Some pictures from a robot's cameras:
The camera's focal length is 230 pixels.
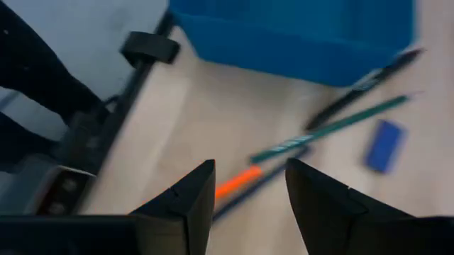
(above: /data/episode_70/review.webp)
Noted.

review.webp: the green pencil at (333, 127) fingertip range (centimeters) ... 13
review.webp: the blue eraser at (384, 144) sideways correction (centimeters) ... 12 to the right
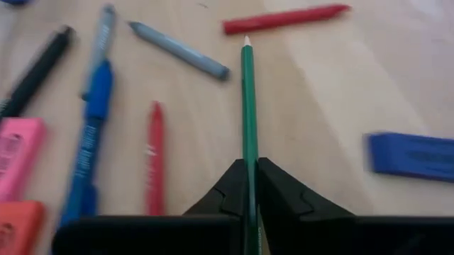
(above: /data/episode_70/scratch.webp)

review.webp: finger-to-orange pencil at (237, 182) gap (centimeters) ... 9
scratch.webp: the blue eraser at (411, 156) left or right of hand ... right
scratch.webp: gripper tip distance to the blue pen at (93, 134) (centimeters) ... 8
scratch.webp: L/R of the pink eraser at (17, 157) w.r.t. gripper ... left
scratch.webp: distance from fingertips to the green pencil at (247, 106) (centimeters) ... 3
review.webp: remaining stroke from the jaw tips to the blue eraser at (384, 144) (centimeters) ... 8
